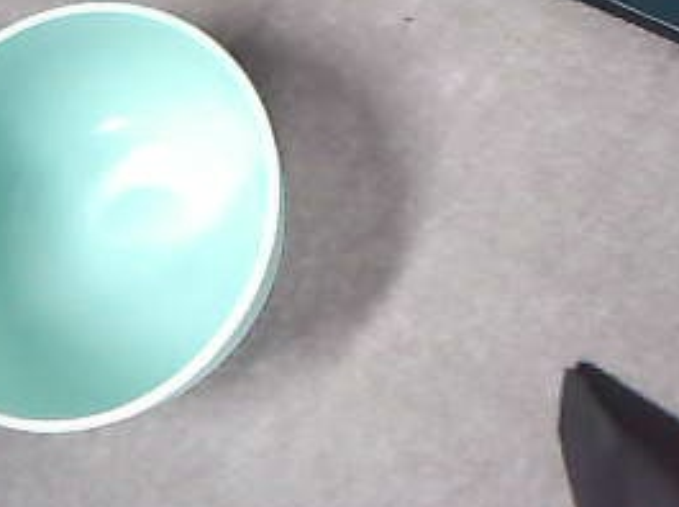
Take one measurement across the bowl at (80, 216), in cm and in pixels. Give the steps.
Real span ≈ 11.8 cm
Edges: (78, 6), (78, 431)
Span in the image = 431 - 6 = 425 px
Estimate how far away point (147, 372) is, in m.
0.323
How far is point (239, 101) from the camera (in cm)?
31.3
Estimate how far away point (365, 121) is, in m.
0.354
